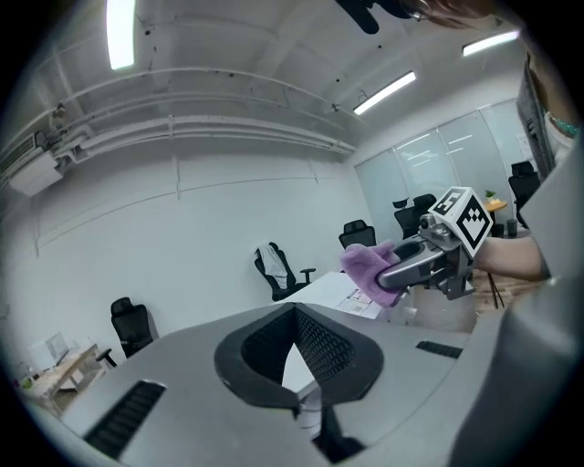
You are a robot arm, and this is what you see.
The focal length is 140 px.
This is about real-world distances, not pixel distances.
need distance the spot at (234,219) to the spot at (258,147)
about 1.41 m
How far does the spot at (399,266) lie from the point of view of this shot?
about 0.16 m
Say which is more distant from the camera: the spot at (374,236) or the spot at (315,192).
the spot at (315,192)
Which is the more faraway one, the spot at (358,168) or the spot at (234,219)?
the spot at (358,168)
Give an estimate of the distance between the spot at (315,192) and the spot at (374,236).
about 1.41 m
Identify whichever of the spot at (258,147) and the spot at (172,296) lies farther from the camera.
the spot at (258,147)
